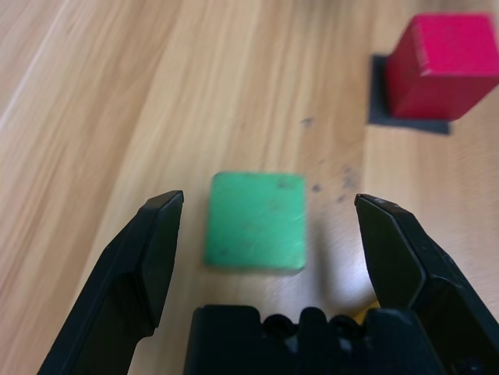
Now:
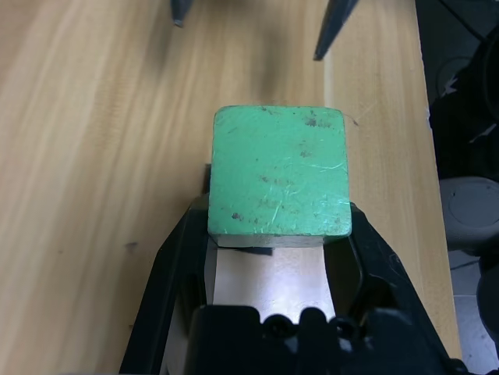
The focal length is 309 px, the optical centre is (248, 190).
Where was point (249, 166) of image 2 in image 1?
moved
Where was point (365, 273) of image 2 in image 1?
on the gripper
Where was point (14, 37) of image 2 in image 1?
out of view
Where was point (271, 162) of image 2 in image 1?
moved
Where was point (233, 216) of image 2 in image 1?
moved
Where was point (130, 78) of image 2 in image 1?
out of view
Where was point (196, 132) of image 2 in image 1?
[357, 28]
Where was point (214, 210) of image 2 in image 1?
moved
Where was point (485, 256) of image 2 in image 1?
out of view
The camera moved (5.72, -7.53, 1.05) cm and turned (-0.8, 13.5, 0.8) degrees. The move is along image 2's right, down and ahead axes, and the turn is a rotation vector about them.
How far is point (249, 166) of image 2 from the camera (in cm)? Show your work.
Same point in image 1: it moved, so can't triangulate
Depth ≈ 9.1 cm
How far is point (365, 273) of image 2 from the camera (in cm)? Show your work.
Same point in image 1: it moves with the camera, so can't triangulate
Depth ≈ 8.0 cm
